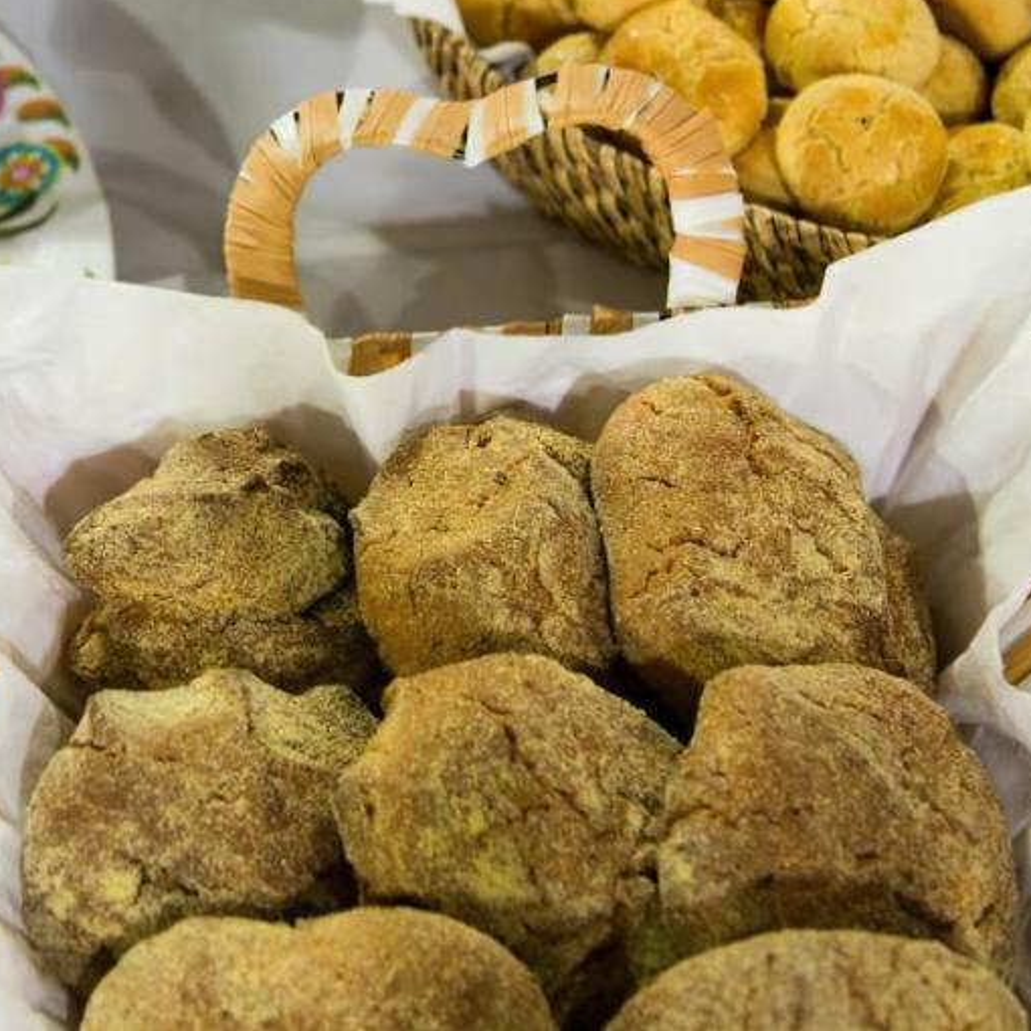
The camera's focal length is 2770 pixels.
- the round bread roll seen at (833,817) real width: 2.8 inches.
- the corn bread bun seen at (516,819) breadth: 3.0 inches.
